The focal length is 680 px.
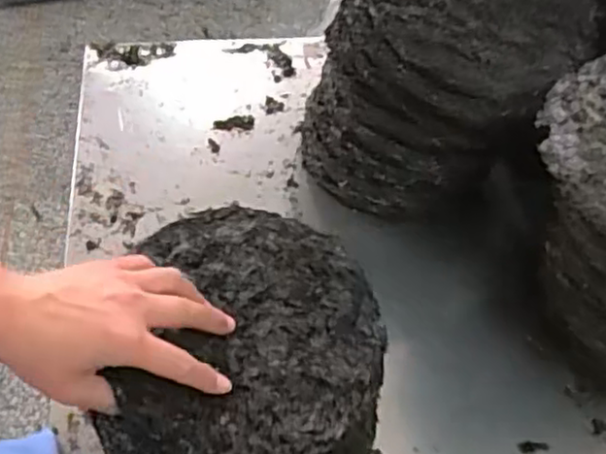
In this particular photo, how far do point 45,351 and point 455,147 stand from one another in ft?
1.351

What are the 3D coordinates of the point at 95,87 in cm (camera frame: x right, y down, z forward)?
(-27.1, -18.3, 85.2)

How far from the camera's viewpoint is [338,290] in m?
0.509

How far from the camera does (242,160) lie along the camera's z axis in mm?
794

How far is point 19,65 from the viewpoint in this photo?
196.7cm

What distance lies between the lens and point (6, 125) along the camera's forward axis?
181.1 cm

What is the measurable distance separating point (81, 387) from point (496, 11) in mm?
430

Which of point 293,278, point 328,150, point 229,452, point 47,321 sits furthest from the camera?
point 328,150

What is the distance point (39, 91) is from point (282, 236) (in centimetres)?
161.3

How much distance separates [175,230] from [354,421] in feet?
0.630

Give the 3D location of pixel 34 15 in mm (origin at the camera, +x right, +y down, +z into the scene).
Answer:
(-896, -707, 2136)

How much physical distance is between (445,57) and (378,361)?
0.243m

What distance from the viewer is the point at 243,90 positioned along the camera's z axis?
854 mm

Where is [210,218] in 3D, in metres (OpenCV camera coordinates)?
(-0.075, -0.008, 0.534)

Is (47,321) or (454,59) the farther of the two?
(454,59)

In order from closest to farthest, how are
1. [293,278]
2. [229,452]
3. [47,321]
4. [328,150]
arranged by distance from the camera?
[47,321]
[229,452]
[293,278]
[328,150]

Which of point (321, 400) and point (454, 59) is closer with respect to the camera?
point (321, 400)

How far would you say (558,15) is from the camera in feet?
1.888

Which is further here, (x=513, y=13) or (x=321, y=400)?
(x=513, y=13)

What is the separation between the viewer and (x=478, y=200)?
29.17 inches

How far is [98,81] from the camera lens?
2.815ft

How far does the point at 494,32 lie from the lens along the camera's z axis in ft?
1.821

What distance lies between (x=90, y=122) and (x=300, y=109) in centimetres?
26.2
